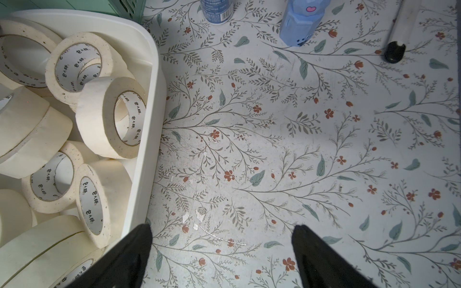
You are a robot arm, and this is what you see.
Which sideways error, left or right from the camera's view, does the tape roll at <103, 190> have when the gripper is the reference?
Left.
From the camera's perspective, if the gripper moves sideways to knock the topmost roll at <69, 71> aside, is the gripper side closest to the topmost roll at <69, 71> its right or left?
Left.
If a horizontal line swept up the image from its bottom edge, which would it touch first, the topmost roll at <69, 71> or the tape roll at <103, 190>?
The tape roll.
